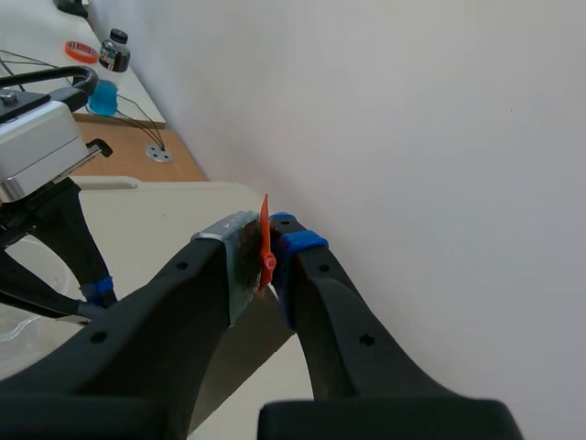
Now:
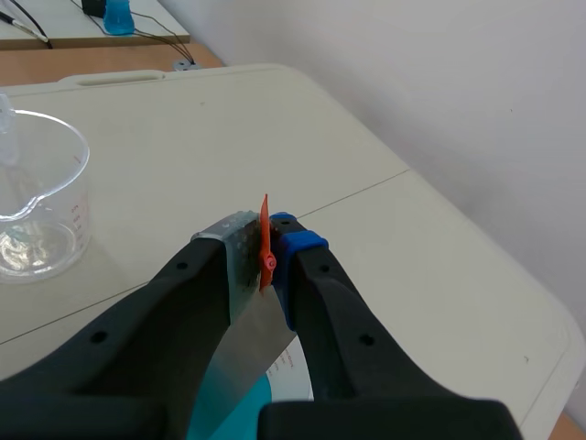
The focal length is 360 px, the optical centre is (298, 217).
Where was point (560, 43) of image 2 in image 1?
[444, 216]
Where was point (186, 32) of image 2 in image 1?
[163, 119]
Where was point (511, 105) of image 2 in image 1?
[411, 251]
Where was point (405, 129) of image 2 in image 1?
[333, 249]
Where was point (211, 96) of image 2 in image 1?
[173, 209]
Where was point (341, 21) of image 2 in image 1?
[294, 152]
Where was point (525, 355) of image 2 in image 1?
out of view
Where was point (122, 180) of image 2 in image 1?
hidden
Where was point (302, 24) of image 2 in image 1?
[263, 144]
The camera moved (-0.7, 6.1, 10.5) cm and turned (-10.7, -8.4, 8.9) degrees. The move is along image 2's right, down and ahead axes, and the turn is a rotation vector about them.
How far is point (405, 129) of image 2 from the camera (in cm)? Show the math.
In image 1: (333, 249)
Lens distortion: small
Corrected for the turn = (333, 249) rotated by (10.7, 8.4, -8.9) degrees = (387, 171)
Parallax in y = 171 - 129 = 42 px
Pixels from centre = 171 - 217 = -46 px
Depth = (focal length * move down - pixels from centre * move ahead) / parallax = (360 * 6.1 - (-46) * 10.5) / 42 = (2196 - (-483)) / 42 = 2679 / 42 = 63.8 cm
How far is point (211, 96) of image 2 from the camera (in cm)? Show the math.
In image 1: (173, 209)
Lens distortion: small
Corrected for the turn = (173, 209) rotated by (10.7, 8.4, -8.9) degrees = (223, 158)
Parallax in y = 158 - 96 = 62 px
Pixels from centre = 158 - 217 = -59 px
Depth = (focal length * move down - pixels from centre * move ahead) / parallax = (360 * 6.1 - (-59) * 10.5) / 62 = (2196 - (-619.5)) / 62 = 2815.5 / 62 = 45.4 cm
